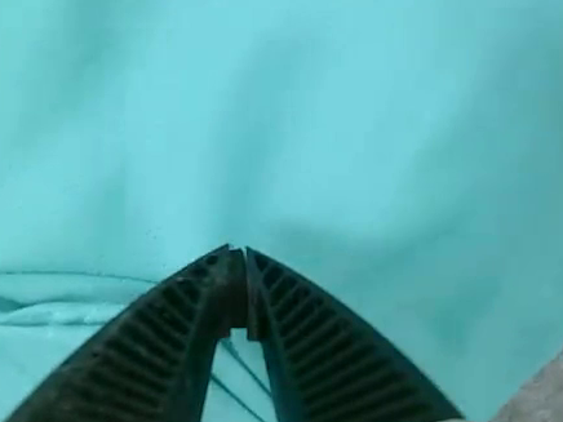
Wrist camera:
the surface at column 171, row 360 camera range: 9.7 cm.
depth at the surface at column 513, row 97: 14.5 cm.
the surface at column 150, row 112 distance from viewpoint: 14.2 cm.
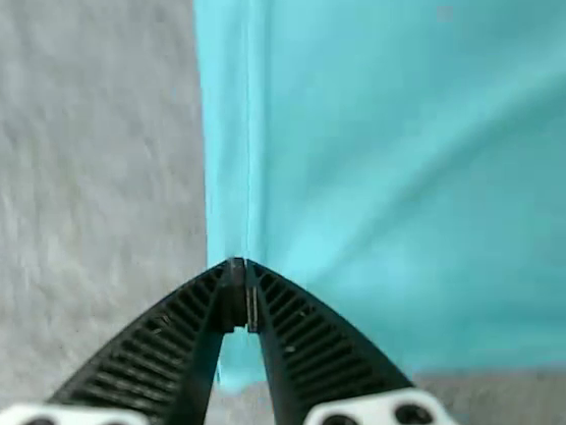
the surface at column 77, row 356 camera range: 18.7 cm.
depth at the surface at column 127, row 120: 16.3 cm.
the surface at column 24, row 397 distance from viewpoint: 19.2 cm.
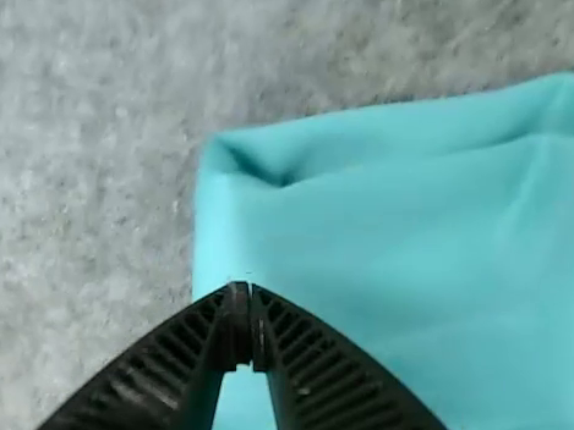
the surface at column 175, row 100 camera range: 16.3 cm.
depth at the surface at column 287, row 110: 16.5 cm.
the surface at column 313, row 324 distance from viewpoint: 11.2 cm.
